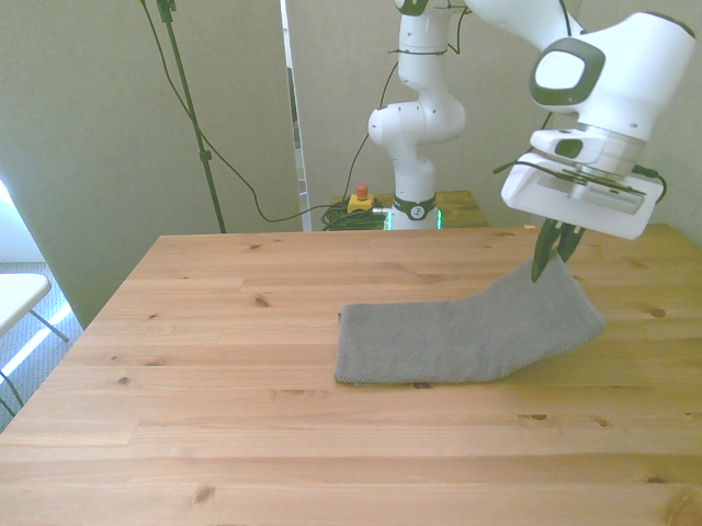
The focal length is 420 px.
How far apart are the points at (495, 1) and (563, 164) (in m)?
0.31
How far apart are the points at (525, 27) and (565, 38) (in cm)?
16.4
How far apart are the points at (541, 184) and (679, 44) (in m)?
0.20
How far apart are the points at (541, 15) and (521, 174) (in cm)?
30.9
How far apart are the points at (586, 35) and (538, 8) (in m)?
0.16
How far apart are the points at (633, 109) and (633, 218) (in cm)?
15.0
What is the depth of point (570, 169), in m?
0.54
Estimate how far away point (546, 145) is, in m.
0.53
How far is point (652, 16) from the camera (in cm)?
47.3
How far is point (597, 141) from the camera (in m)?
0.51
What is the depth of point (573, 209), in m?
0.57
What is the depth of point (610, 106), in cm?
50.7
